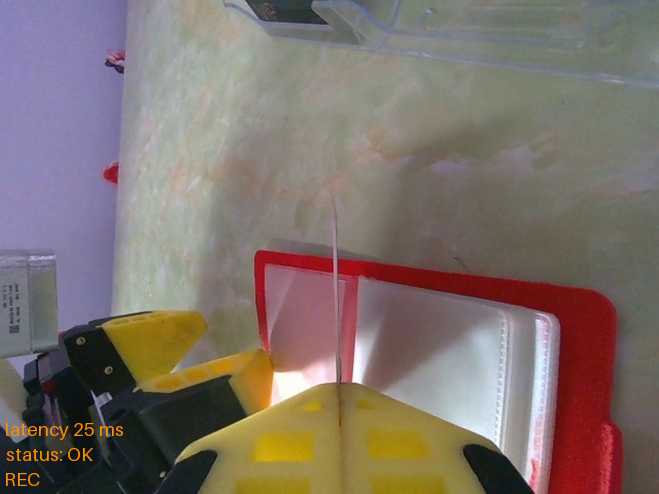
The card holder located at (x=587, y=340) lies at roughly 9.7 centimeters from the camera.
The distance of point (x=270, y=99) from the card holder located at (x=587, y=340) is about 19.4 centimeters.
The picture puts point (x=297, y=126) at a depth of 20.4 centimeters.
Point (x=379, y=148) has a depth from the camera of 15.8 centimeters.
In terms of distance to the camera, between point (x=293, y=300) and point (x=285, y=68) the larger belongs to point (x=285, y=68).
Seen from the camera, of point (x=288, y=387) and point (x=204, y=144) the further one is point (x=204, y=144).
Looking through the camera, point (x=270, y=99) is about 22.6 centimeters away.
